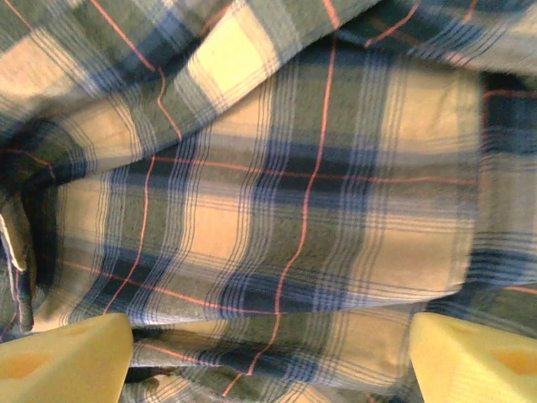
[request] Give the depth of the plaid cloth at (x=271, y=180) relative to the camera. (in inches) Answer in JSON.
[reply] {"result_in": 8.9}
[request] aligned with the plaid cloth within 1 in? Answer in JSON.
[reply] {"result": true}
